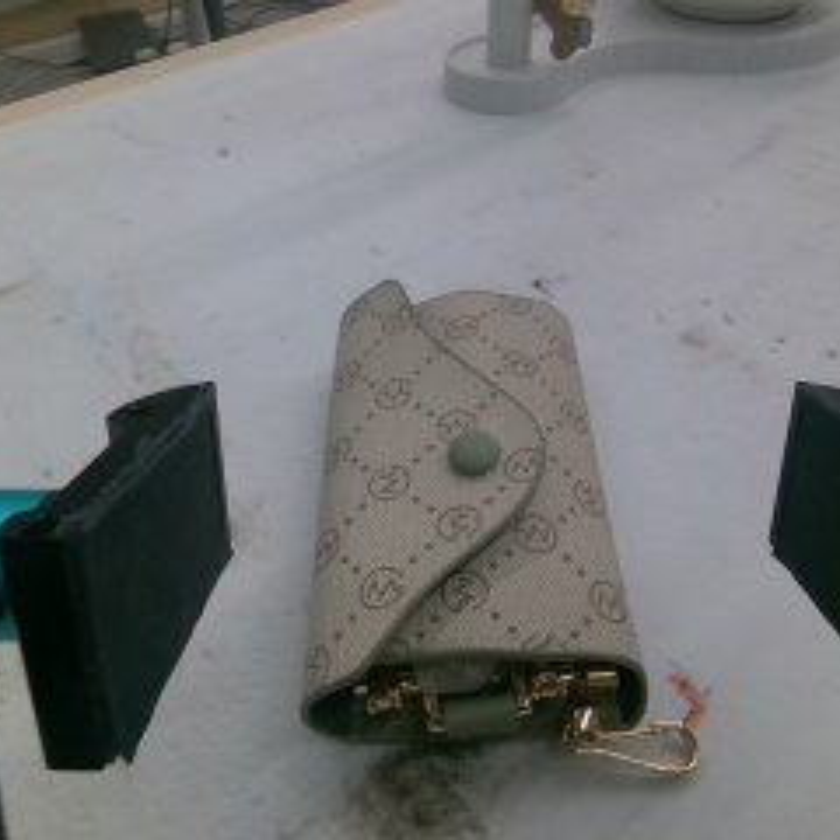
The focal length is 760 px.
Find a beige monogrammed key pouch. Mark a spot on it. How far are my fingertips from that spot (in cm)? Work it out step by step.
Where the fingertips would meet: at (499, 470), depth ~ 11.4 cm
Beige monogrammed key pouch: at (474, 635), depth ~ 13.2 cm
Forward = object depth - fingertip depth = 13.2 - 11.4 = 1.8 cm
Right of the fingertips ~ -0.3 cm
Down from the fingertips ~ 3.0 cm
Distance = sqrt(forward**2 + right**2 + down**2) = sqrt(1.8**2 + (-0.3)**2 + 3.0**2) = 3.5 cm
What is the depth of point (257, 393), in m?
0.21
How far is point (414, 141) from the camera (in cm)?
31.8
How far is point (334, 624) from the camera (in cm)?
13.4
